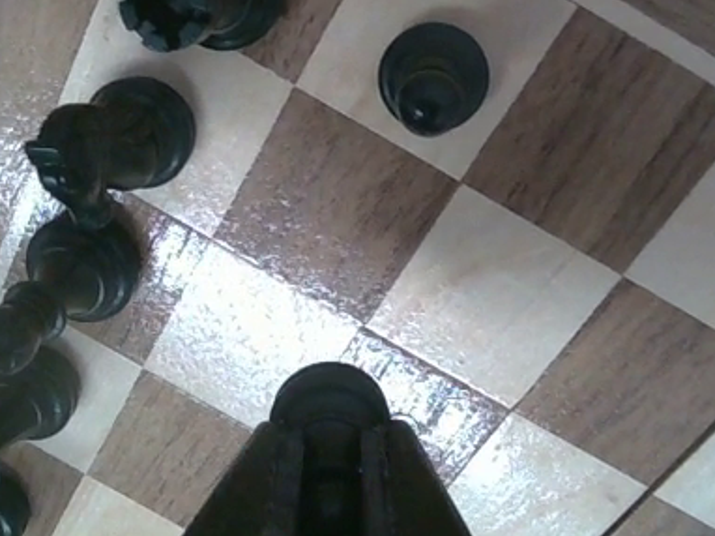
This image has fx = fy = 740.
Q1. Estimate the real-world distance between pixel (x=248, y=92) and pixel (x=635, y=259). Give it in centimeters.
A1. 6.6 centimeters

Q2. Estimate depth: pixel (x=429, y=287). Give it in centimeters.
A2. 12.2 centimeters

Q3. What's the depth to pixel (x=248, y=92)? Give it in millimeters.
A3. 112 millimeters

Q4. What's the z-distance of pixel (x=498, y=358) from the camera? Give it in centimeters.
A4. 12.6 centimeters

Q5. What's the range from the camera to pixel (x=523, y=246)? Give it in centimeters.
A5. 11.7 centimeters

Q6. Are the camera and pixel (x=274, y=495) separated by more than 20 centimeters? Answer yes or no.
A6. no

